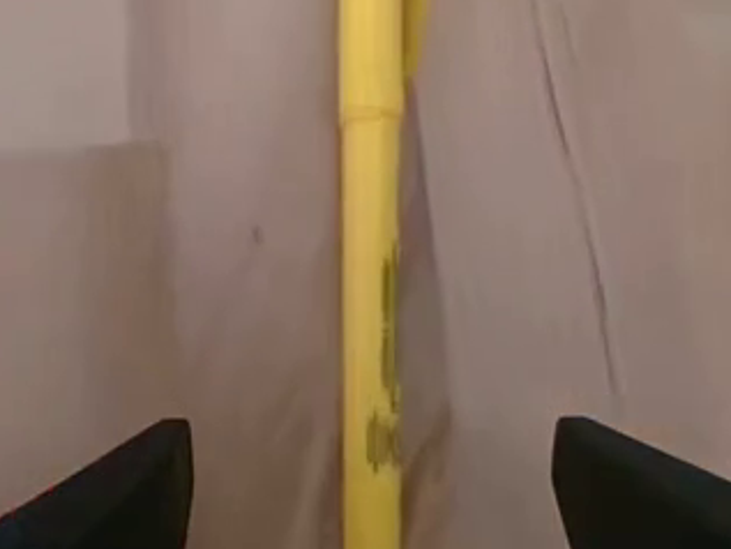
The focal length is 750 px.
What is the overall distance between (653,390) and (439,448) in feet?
0.13

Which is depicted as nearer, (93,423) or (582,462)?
(582,462)

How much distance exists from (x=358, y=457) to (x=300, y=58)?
0.236ft

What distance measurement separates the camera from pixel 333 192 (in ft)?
0.44

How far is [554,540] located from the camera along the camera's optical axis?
126mm

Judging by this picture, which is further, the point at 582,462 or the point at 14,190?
the point at 14,190

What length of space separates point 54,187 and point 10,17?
33mm

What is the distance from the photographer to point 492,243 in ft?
0.45

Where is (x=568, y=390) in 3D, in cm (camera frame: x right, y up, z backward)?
(3.5, -2.0, -13.2)

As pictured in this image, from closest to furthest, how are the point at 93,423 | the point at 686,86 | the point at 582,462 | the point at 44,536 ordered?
the point at 44,536 < the point at 582,462 < the point at 93,423 < the point at 686,86

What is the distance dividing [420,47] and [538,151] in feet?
0.10

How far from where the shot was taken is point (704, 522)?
2.92 inches

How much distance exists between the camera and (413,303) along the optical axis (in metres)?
0.13

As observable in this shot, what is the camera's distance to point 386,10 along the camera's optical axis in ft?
0.44

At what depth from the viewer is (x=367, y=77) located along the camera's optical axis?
131mm

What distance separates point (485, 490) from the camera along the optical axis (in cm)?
12.6

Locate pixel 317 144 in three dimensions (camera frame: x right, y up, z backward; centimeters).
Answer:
(-0.9, 2.3, -13.5)
